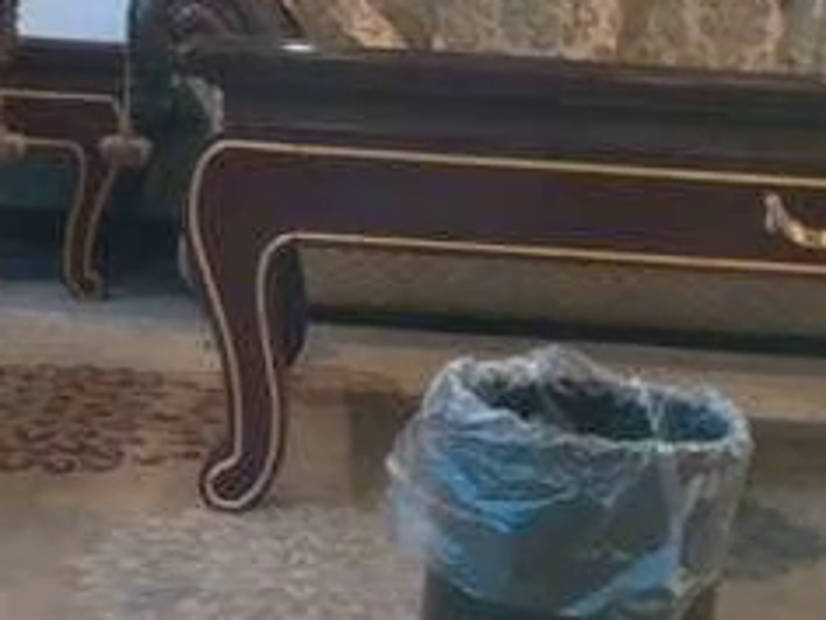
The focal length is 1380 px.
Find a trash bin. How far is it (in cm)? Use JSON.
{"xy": [565, 492], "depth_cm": 92.6}
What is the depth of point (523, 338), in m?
2.66
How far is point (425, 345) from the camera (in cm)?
256.0
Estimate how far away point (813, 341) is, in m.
2.71
